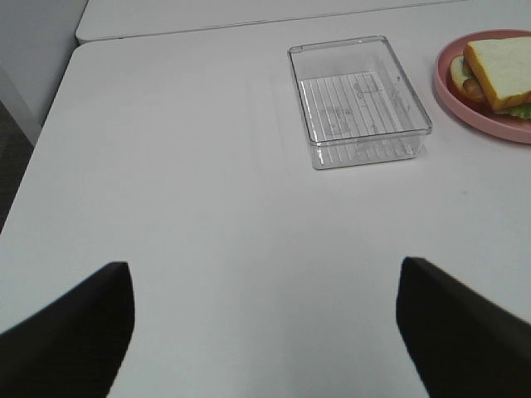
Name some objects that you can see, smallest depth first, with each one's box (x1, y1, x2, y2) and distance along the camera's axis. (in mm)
- pink plate: [434, 30, 531, 143]; 466 mm
- sandwich: [449, 36, 531, 119]; 488 mm
- clear plastic basket: [289, 36, 431, 169]; 544 mm

